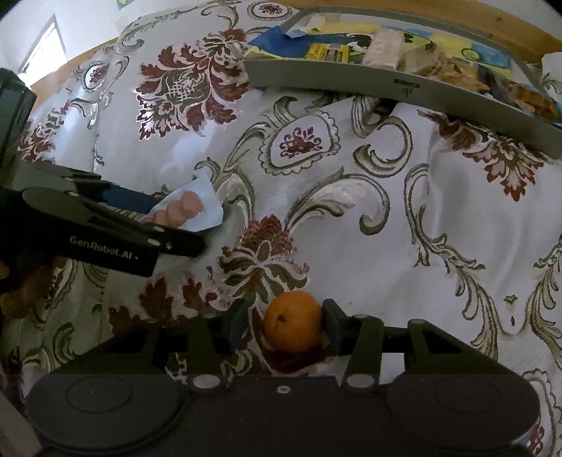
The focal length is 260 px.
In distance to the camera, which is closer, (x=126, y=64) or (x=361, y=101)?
(x=361, y=101)

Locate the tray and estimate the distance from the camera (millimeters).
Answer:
(386, 88), 197 millimeters

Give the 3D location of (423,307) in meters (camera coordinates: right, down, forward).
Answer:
(0.090, 0.041, 0.150)

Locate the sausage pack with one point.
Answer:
[183,210]

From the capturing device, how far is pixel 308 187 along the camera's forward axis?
0.619 feet

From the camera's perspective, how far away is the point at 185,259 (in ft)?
0.638

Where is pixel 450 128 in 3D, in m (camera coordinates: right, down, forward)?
(0.146, -0.101, 0.180)

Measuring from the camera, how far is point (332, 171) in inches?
7.26

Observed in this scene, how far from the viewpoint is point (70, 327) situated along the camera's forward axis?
160 mm

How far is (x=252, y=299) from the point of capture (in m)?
0.174

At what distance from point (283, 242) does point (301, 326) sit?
75mm

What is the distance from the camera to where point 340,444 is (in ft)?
0.122

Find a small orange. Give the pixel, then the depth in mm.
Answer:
(293, 322), 128 mm

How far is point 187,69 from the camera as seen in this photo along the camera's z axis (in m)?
0.259

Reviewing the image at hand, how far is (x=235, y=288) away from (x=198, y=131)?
0.581ft

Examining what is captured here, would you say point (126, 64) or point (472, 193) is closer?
point (472, 193)

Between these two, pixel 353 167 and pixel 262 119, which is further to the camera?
pixel 262 119

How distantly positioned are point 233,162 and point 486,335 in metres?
0.258

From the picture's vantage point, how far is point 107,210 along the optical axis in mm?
124

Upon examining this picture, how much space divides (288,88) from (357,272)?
21.5 cm
